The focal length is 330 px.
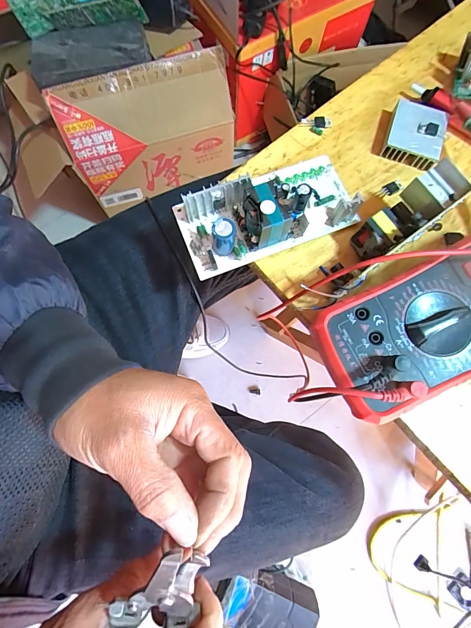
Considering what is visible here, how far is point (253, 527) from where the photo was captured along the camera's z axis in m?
0.354

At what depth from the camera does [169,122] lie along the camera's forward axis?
2.004ft

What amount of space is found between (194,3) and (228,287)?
69.9 centimetres

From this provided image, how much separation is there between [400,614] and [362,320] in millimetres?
797

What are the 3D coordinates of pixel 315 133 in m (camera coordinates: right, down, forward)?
(0.076, -0.171, 0.317)

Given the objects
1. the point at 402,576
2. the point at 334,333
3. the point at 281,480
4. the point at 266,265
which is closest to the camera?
the point at 334,333

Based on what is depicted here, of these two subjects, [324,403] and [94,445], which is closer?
[94,445]

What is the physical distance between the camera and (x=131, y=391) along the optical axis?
0.637ft

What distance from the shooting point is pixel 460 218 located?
298 millimetres

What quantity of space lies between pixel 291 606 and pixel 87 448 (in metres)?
0.662

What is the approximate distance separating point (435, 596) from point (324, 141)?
2.915 ft

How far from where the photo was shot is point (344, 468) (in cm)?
41.5

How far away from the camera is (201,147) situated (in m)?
0.677

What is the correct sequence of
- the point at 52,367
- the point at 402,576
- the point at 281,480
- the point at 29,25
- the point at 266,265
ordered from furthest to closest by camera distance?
the point at 402,576
the point at 29,25
the point at 281,480
the point at 266,265
the point at 52,367

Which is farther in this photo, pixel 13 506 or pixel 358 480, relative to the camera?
pixel 358 480

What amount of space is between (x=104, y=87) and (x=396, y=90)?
46.5cm

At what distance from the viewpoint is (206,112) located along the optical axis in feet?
2.013

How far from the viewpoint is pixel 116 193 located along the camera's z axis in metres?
0.720

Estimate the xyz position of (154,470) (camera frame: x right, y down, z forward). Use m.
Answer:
(-0.043, 0.083, 0.177)

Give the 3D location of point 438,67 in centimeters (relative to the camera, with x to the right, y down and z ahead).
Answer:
(20.7, -25.2, 34.1)

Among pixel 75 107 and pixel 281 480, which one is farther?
pixel 75 107

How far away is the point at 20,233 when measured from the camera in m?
0.253

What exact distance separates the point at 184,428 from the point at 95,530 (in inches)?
8.39
